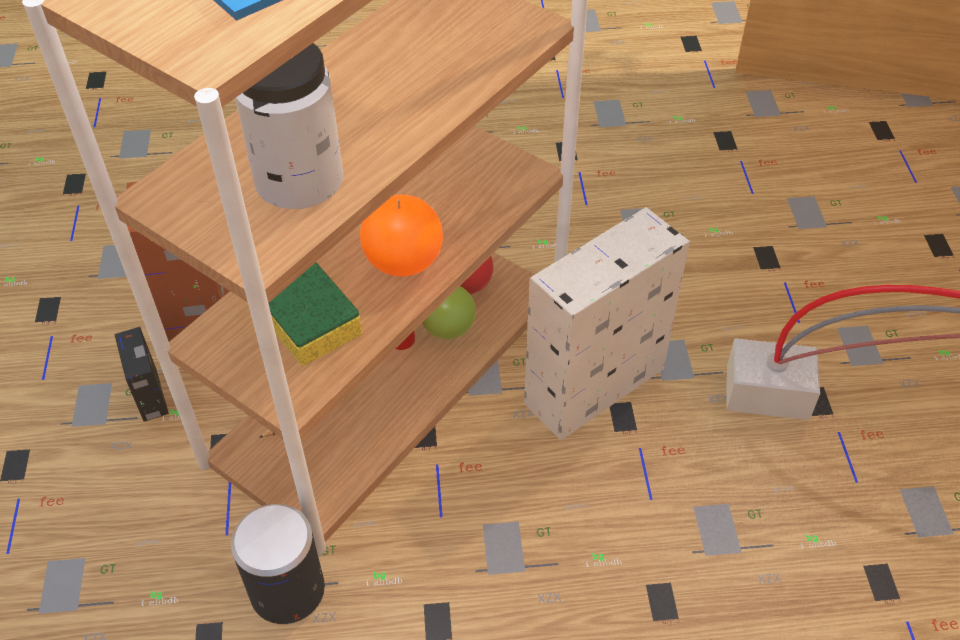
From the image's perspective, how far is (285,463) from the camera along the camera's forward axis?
3.809ft

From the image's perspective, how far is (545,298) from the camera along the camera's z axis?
1.058 metres

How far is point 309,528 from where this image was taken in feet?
3.306

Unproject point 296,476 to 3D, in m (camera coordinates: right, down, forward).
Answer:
(-0.167, 0.142, 0.994)

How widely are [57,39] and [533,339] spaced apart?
550 mm

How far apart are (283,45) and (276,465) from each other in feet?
1.870

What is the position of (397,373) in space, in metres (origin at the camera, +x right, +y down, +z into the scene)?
(-0.093, 0.060, 1.236)

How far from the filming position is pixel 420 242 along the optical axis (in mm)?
1029

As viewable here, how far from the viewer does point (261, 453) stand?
1169mm

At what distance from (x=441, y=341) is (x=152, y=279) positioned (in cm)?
32.7

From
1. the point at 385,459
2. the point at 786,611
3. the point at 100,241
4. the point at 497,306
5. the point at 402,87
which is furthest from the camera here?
the point at 100,241

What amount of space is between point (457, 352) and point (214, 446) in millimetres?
289

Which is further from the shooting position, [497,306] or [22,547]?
[497,306]

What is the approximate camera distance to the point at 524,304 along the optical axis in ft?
4.267

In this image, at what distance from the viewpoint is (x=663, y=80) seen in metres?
1.593

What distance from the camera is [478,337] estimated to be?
4.163ft

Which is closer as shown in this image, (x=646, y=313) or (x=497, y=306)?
(x=646, y=313)
